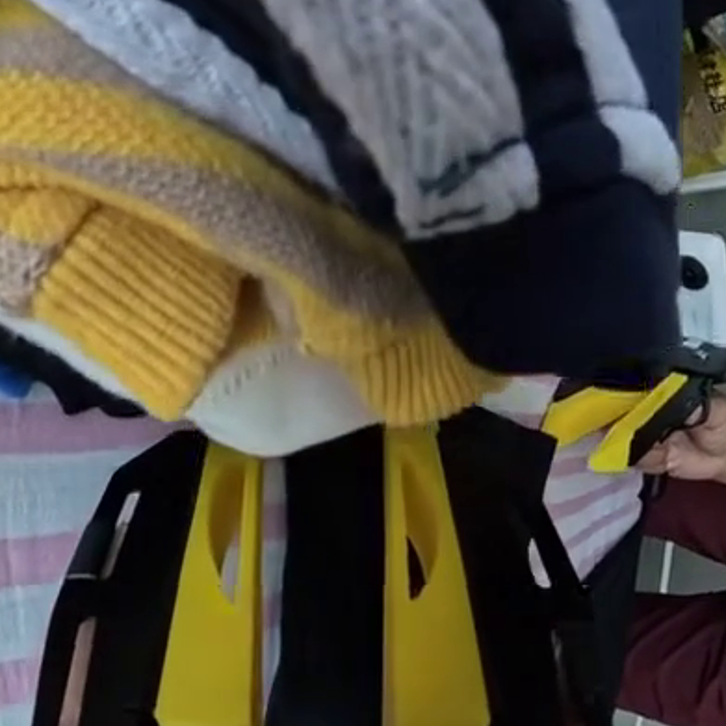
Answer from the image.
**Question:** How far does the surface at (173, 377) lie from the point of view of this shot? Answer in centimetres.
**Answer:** roughly 7.9 centimeters

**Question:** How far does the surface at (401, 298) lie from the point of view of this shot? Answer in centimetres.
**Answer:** roughly 9.0 centimeters

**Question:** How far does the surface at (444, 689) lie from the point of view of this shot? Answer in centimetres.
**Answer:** roughly 6.3 centimeters

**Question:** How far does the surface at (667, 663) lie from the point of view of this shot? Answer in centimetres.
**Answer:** roughly 66.2 centimeters

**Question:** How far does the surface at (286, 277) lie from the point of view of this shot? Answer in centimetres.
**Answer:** roughly 7.7 centimeters

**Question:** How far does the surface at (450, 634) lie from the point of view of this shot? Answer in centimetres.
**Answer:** roughly 7.1 centimeters

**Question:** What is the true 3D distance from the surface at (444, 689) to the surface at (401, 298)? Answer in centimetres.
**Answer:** roughly 6.2 centimeters

